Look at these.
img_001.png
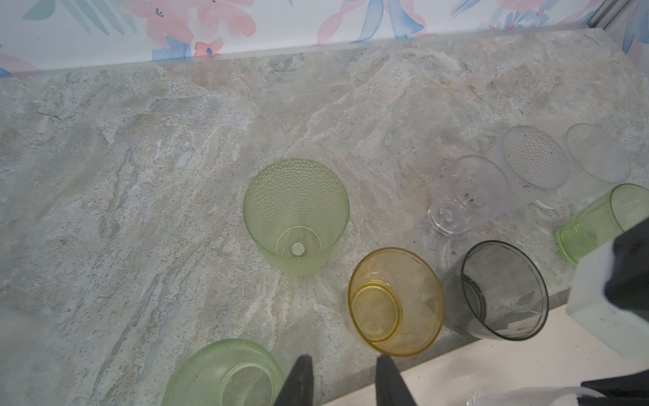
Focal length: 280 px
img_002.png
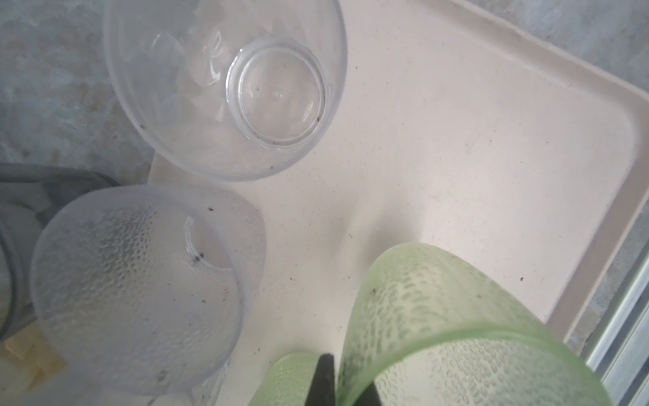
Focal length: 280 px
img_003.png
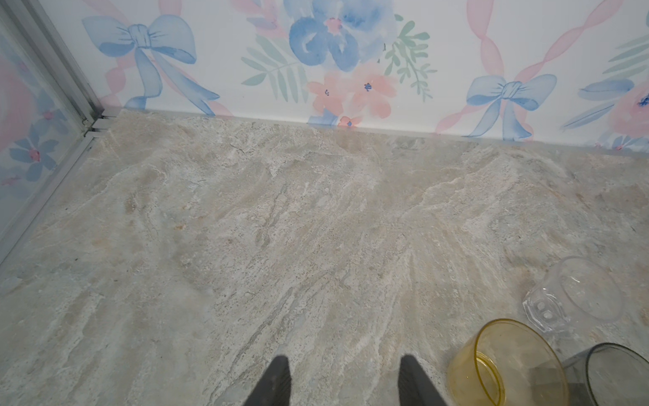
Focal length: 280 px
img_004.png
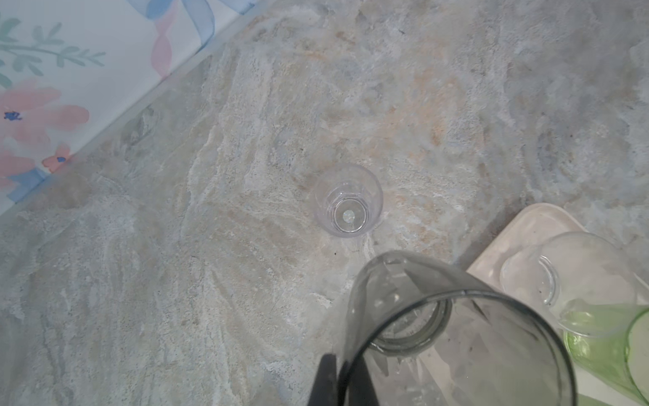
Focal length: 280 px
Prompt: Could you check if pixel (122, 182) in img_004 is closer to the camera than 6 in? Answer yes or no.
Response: no

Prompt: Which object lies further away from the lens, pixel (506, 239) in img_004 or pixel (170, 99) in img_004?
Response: pixel (170, 99) in img_004

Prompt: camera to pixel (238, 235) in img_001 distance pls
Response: 12 in

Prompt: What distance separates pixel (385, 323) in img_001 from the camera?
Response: 11 in

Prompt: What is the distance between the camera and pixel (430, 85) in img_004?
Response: 14 in

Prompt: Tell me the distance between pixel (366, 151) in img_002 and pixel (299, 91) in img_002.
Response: 2 in

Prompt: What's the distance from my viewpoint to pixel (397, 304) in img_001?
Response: 11 in

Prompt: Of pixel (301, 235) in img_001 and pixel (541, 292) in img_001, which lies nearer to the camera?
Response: pixel (541, 292) in img_001

